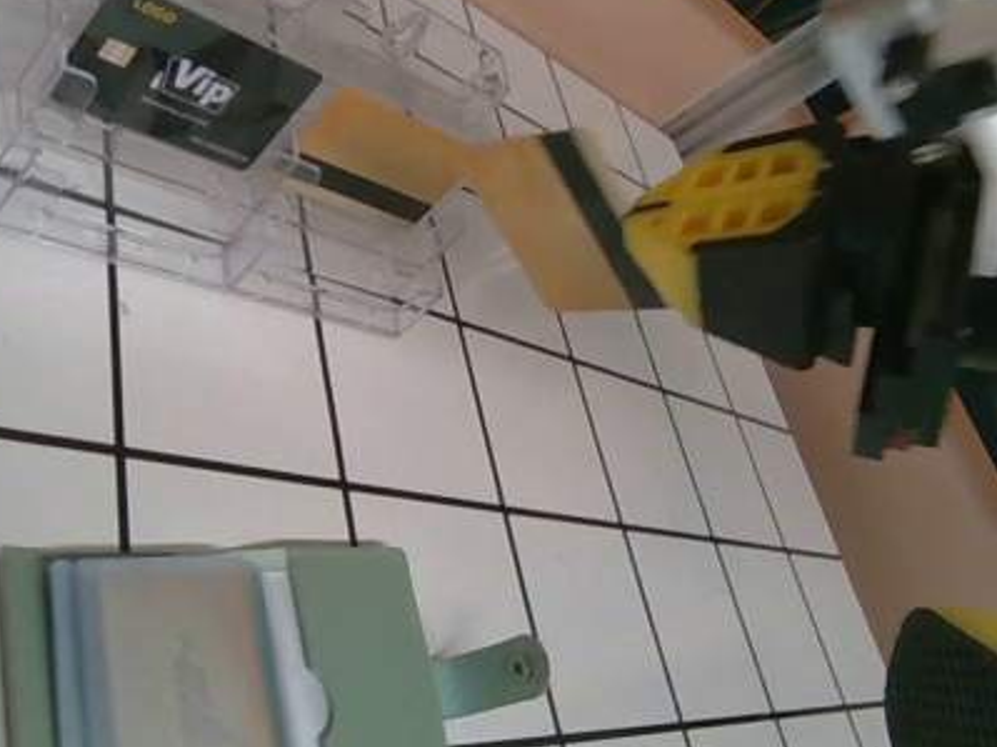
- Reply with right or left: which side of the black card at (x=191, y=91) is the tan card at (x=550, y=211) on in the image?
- right
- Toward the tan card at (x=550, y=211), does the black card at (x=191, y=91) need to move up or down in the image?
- down
